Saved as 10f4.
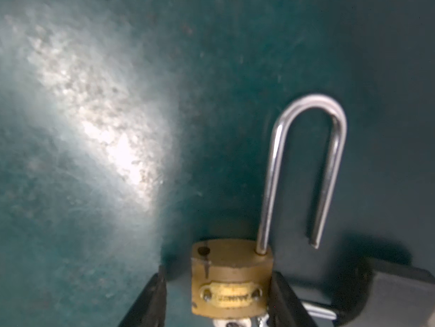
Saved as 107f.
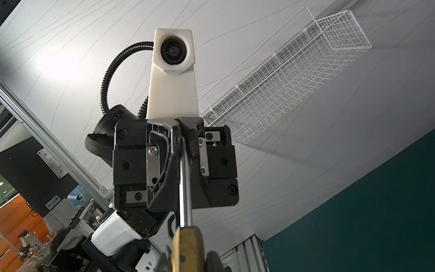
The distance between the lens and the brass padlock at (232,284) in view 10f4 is 8.6 cm.
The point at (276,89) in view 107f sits 64.8 cm from the camera.
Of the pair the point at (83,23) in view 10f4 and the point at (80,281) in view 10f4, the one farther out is the point at (80,281) in view 10f4.
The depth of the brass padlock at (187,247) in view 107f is 7.9 cm.
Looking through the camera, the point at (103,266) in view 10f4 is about 10.1 cm away.
